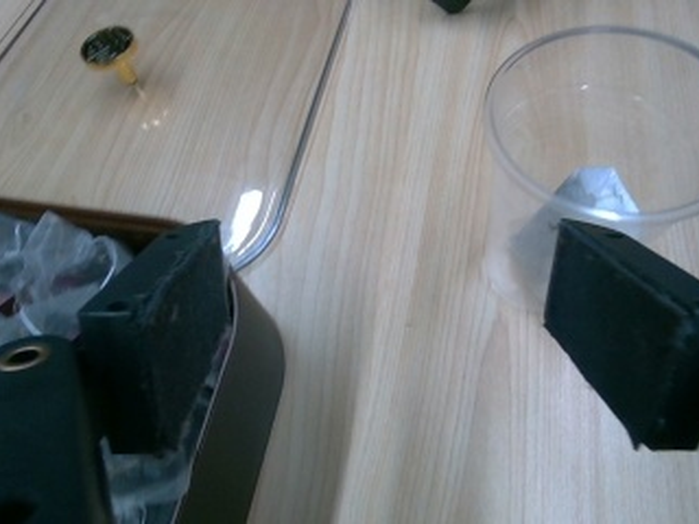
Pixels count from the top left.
What's the distance from my viewpoint to pixel [295, 490]? Roughly is fine. Approximately 19 cm
depth from camera for pixel [265, 448]
Roughly is fine. Approximately 19 cm
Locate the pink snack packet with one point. I can't answer that: there isn't a pink snack packet in the photo.
Depth reading at the small gold knob? Roughly is fine. Approximately 27 cm
